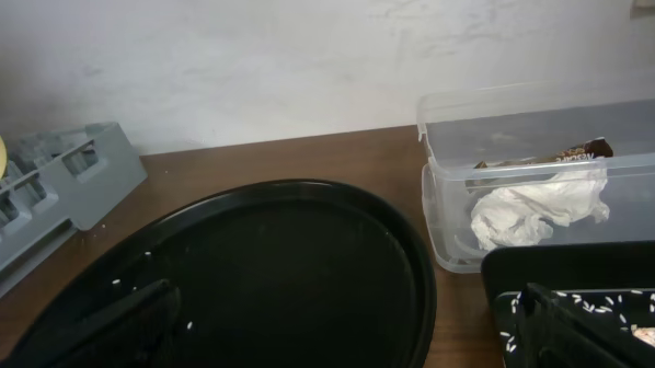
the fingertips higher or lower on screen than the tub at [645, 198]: lower
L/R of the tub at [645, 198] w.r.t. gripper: right
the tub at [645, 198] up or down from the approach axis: down
